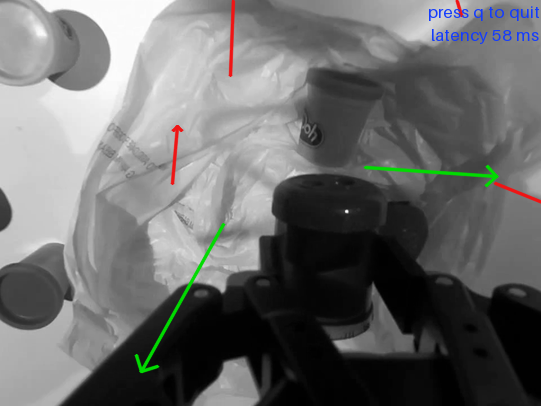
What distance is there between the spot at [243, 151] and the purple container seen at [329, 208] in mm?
154 mm.
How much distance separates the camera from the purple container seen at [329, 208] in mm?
151 mm.
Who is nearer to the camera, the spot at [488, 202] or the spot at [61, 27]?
The spot at [61, 27].
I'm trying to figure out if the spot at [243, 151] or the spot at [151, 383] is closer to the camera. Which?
The spot at [151, 383].
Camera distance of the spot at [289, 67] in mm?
270 mm.
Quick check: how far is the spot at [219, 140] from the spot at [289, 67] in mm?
66 mm.
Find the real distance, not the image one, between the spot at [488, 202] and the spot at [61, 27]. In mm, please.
318 mm.
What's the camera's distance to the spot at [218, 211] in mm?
313 mm.
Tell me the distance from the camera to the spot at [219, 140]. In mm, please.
280 mm.
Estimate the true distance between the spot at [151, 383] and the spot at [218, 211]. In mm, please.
231 mm.
